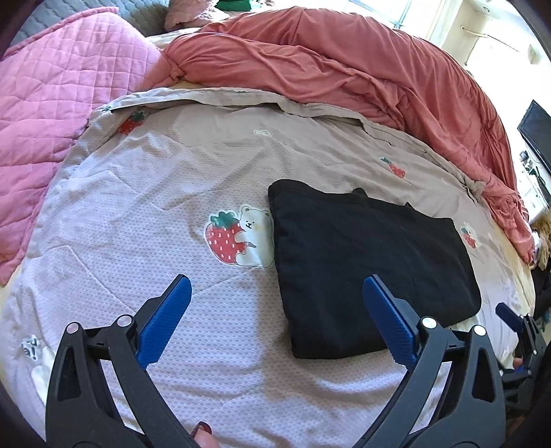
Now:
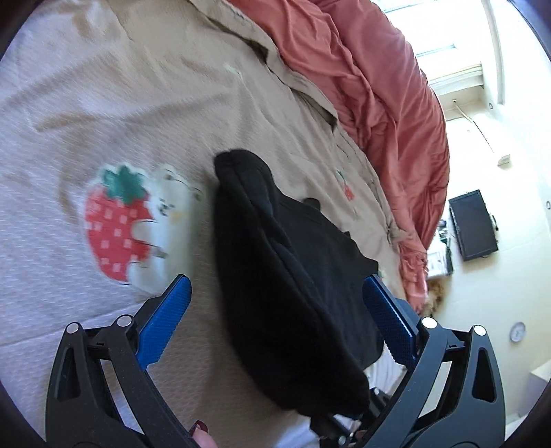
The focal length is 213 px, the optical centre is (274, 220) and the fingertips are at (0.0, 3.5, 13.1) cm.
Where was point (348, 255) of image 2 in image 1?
[407, 220]
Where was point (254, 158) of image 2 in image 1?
[289, 181]
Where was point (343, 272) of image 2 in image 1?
[398, 234]
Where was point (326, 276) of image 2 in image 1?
[374, 239]
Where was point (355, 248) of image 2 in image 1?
[415, 213]
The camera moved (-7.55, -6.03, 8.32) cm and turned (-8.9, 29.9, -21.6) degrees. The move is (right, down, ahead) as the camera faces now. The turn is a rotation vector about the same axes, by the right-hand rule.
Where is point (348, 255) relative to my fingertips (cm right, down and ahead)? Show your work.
In image 1: (407, 220)
Lens distortion: too large to triangulate
Depth ≈ 29.9 cm
Right of the camera ≈ 10.9 cm
Down from the camera ≈ 5.2 cm
Offset = (right, down, depth) − fingertips = (10.9, 5.2, 29.9) − (0.0, 3.5, 13.1) = (10.9, 1.7, 16.8) cm
Would the fingertips close on that exact spot? no
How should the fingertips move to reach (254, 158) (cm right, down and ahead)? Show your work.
In image 1: (289, 181)
Lens distortion: small
Corrected for the turn = (289, 181) rotated by (8.9, -29.9, 21.6) degrees = (195, 127)
Parallax in x = 195 − 254 = -59 px
Pixels from centre = 195 − 274 = -79 px
Depth = (focal length × move right − pixels from centre × move ahead) / parallax = (213 × (-7.55) − (-79) × 8.32) / (-59) = (-1608.15 − (-657.28)) / (-59) = -950.87 / (-59) = 16.1 cm
Right of the camera ≈ -1.6 cm
Down from the camera ≈ -4.9 cm
Offset = (right, down, depth) − fingertips = (-1.6, -4.9, 16.1) − (0.0, 3.5, 13.1) = (-1.6, -8.4, 3.0) cm
Would the fingertips close on that exact spot? no
